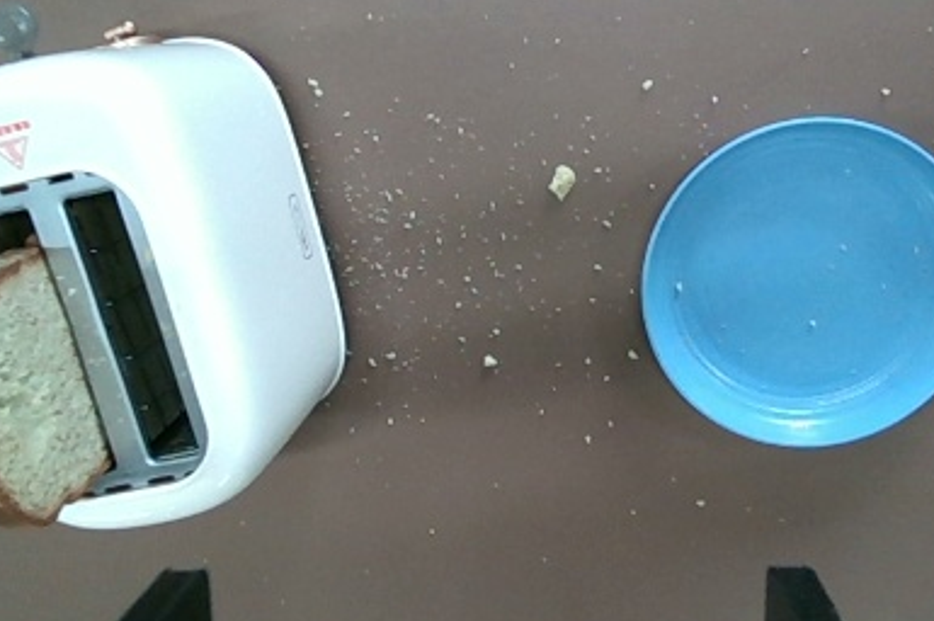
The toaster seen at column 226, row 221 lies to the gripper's left.
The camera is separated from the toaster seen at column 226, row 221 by 43 centimeters.
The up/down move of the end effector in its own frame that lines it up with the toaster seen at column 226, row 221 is 4 centimeters up.
